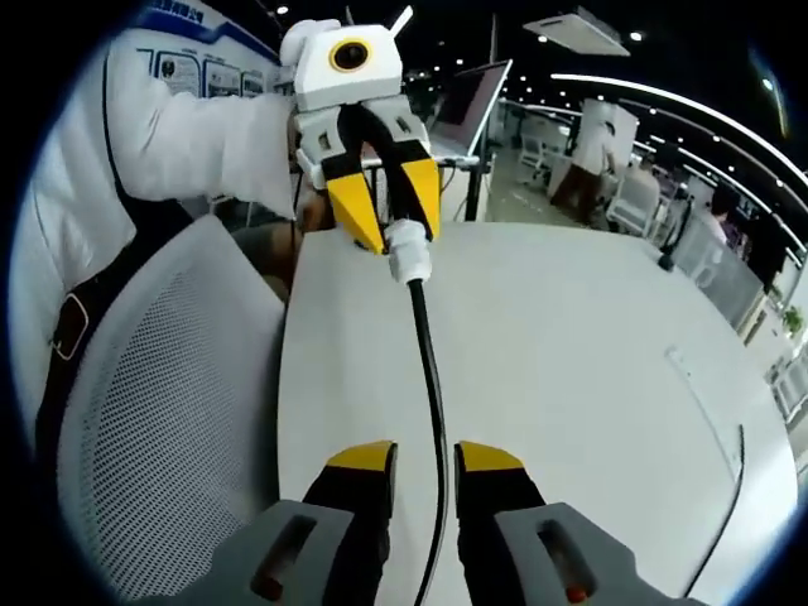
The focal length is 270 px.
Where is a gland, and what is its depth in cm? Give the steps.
Pixel: (407, 253)
Edges: (388, 254), (428, 248)
Apparent size = sqrt((428 - 388)**2 + (254 - 248)**2) = 40 px
True size ~ 1.9 cm
Distance = focal length * true size / apparent size = 270 * 1.9 / 40 = 12.8 cm
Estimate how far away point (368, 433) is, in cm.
22.0
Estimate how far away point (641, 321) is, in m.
0.365
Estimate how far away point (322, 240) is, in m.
0.471
